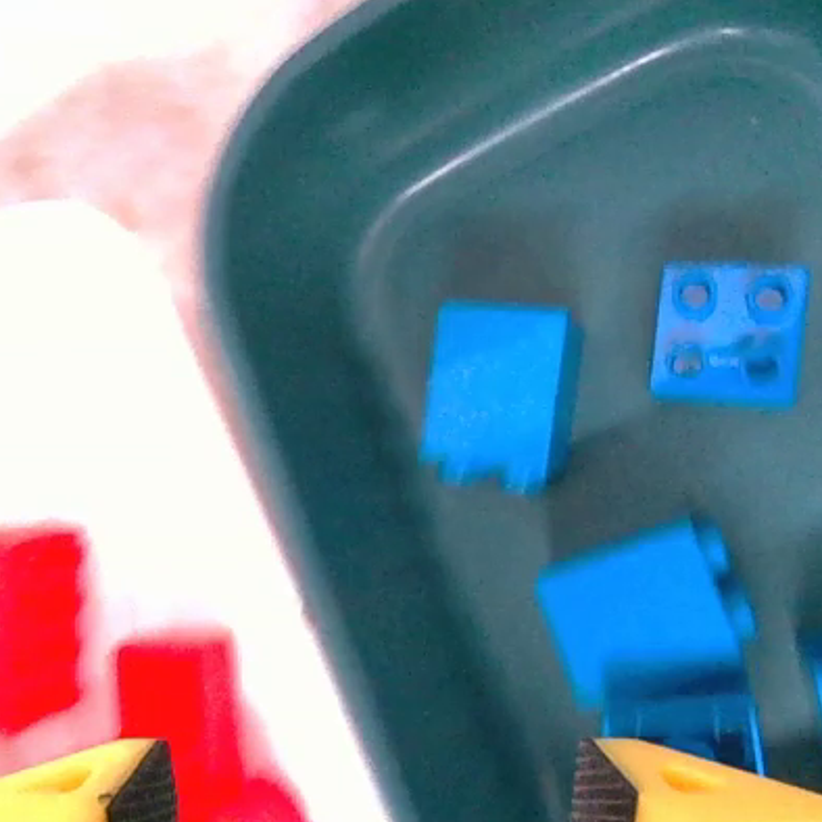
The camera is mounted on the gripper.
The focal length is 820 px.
If we keep only the pixel columns to the right of the blue brick at <647, 612>'s center, is the red lego at <26, 570>'s center kept?
=> no
Would pulling the blue brick at <647, 612> toward the blue lego at <503, 357> mean dragging it to the left in the image?
=> yes
If a waterline drawn on the image rose steadily from its bottom edge, which of the red lego at <26, 570> or the blue lego at <503, 357> would it reach last?
=> the blue lego
Which direction, left or right, do you sweep the red lego at <26, 570> to get it closer to the gripper, as the camera sees it?
=> right
If the robot collected items in top-down order as shown in the photo, which of the blue lego at <503, 357> or the blue brick at <647, 612> would be collected earlier?
=> the blue lego
